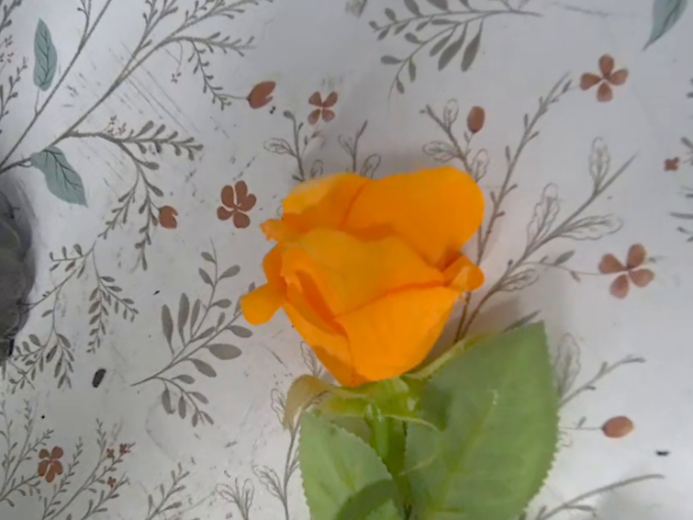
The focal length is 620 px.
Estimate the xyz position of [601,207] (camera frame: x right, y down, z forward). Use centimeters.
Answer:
(7.8, -1.4, 19.3)

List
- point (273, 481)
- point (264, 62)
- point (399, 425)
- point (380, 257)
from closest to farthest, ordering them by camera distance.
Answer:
point (380, 257)
point (399, 425)
point (273, 481)
point (264, 62)

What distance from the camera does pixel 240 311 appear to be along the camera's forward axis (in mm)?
234

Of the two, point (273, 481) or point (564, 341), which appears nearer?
point (564, 341)

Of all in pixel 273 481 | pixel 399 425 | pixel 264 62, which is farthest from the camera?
pixel 264 62

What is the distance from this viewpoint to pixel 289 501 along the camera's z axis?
212 mm

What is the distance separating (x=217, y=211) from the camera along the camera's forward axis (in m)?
0.246

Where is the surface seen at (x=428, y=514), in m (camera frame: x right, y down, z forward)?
(0.024, 0.071, 0.176)

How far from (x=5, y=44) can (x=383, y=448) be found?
260 millimetres

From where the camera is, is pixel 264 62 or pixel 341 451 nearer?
pixel 341 451

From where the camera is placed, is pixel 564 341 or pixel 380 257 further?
pixel 564 341

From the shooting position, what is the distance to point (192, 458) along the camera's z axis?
0.231 metres

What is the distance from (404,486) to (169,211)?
5.57 inches

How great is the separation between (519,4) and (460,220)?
80mm

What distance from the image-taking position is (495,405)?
17.1 centimetres

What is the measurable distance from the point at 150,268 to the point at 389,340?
0.410 feet

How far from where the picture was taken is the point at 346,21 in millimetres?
239

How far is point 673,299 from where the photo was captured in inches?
7.08

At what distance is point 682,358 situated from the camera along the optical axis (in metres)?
0.176

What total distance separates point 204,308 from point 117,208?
0.061 m

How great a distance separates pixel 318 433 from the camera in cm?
19.9

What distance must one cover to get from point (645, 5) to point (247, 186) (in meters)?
0.144

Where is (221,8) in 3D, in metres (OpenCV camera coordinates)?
(-0.050, -0.092, 0.263)
